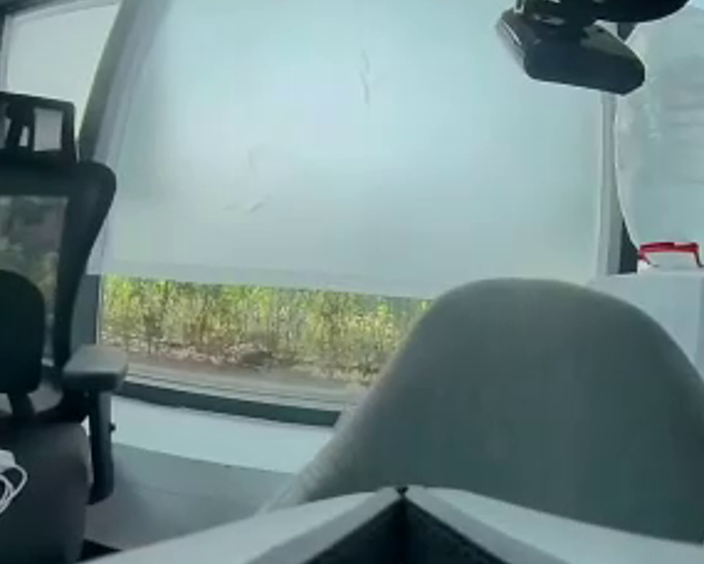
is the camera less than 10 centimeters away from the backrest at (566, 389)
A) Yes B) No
B)
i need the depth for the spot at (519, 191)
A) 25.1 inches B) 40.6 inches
B)
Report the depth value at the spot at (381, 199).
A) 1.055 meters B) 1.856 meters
A)
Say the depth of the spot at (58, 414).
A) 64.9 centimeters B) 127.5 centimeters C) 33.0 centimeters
A)
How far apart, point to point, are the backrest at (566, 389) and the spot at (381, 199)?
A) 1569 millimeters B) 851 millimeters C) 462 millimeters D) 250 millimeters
B)
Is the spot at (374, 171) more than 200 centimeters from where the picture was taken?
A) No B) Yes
A)
